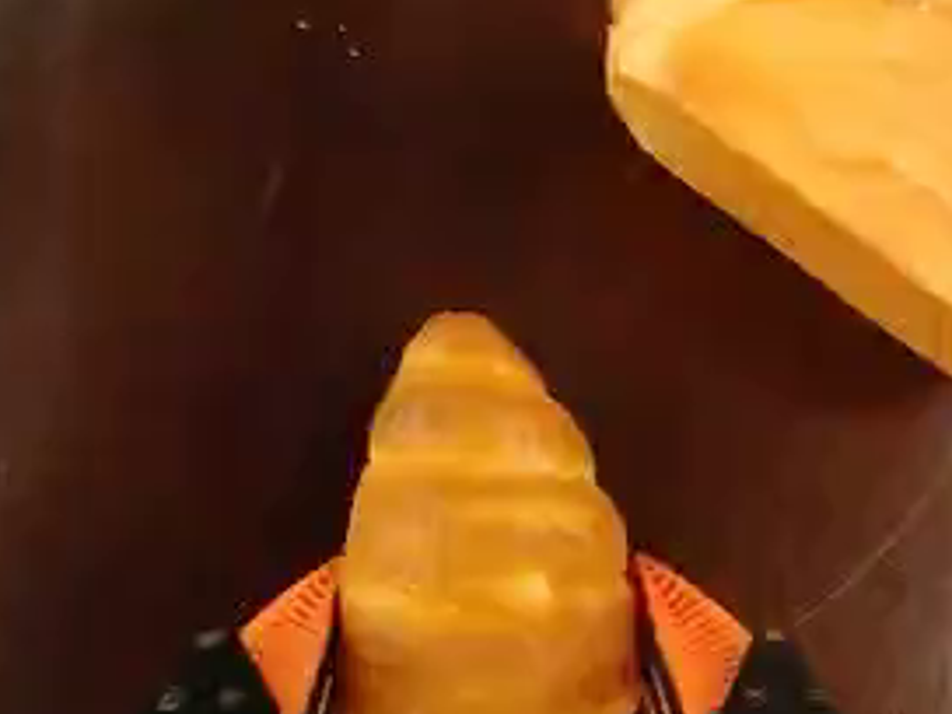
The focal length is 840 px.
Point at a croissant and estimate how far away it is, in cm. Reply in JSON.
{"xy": [484, 561], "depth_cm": 15.8}
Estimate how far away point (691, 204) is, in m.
0.205
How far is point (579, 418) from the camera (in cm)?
20.4
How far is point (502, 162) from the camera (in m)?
0.206
